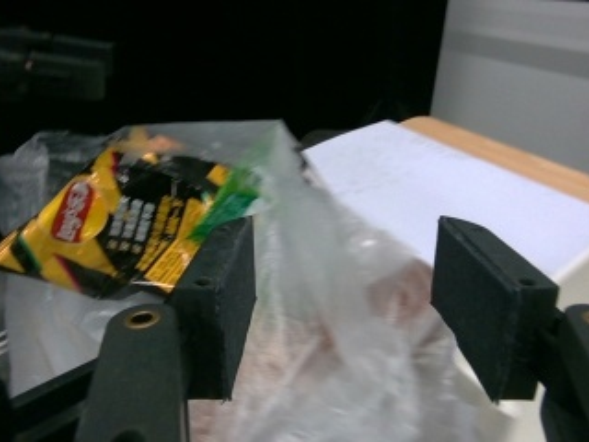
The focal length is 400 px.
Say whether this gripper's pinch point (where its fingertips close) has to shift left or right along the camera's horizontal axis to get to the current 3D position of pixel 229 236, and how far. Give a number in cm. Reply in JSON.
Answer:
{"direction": "left", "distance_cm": 2.8}

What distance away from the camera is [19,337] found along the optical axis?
12.06 inches

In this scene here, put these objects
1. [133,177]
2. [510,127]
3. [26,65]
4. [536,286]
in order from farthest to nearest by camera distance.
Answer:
1. [510,127]
2. [133,177]
3. [26,65]
4. [536,286]

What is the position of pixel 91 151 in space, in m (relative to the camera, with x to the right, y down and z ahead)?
(-0.184, -0.063, 0.369)

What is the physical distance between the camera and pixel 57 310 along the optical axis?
1.017 ft

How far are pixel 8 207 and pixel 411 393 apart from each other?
0.32 meters

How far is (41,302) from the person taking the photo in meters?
0.32

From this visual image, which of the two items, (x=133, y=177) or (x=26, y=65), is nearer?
(x=26, y=65)

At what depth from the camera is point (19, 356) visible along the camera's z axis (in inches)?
11.63

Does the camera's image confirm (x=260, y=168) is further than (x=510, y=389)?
Yes

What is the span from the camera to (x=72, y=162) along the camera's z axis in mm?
369

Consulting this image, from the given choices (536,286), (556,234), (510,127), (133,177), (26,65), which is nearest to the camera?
(536,286)

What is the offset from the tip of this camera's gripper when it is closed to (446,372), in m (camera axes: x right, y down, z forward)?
(0.070, 0.077, 0.102)

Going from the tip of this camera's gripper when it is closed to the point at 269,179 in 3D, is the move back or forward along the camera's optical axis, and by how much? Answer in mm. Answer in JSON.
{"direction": "forward", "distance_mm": 153}

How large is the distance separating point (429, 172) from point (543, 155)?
47.94 inches

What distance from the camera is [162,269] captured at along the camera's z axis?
28.2 centimetres

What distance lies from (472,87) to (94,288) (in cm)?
161.3

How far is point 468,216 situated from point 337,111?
3.985 feet

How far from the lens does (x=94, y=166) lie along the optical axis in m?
0.29

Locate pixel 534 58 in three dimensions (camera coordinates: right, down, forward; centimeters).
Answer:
(80.9, -54.9, 130.4)

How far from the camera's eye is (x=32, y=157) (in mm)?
336

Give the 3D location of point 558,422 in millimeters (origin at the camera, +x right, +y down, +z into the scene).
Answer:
(43, 33, 63)

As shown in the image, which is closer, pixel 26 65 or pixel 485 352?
pixel 485 352

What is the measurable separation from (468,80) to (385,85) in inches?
13.53

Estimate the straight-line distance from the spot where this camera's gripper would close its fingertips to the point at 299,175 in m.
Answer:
0.16

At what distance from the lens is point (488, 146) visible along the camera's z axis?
21.36 inches

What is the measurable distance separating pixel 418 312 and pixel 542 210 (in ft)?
0.84
